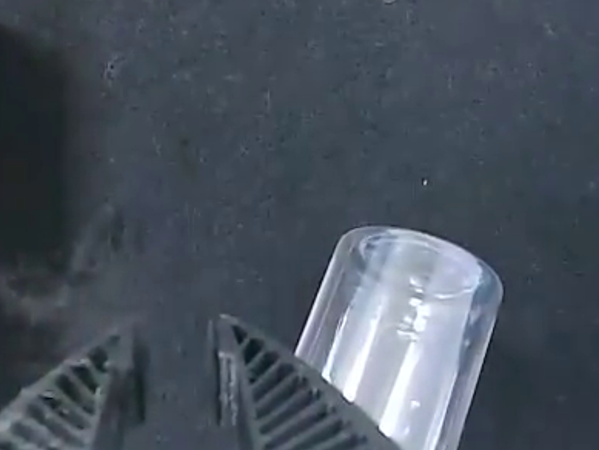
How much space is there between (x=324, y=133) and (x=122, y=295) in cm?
8.1

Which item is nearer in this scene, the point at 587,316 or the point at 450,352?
the point at 450,352

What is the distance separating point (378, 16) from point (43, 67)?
0.11m

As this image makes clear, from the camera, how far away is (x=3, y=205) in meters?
0.20

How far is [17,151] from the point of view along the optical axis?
0.21 meters

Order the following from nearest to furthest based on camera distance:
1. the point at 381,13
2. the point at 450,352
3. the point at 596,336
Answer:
the point at 450,352, the point at 596,336, the point at 381,13

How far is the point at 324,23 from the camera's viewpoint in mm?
239

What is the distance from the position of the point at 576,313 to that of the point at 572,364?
1.5 cm

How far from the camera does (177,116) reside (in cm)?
22.0

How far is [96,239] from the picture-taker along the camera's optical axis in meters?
0.20

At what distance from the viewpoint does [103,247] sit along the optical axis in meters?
0.20

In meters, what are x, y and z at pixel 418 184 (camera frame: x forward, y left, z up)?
(0.218, -0.036, 0.012)

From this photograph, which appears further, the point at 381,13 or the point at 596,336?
the point at 381,13

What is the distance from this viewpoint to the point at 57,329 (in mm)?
189

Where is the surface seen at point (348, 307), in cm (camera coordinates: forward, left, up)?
(17.6, -1.2, -2.1)

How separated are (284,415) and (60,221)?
123 millimetres

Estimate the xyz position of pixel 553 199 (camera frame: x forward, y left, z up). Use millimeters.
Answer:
(221, -75, 7)

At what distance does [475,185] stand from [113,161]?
11.1 cm

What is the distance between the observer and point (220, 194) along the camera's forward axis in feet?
0.69

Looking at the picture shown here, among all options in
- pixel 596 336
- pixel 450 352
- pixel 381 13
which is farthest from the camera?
pixel 381 13

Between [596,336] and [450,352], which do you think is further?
[596,336]

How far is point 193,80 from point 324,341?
9.9 cm

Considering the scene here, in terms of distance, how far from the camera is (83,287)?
194 mm
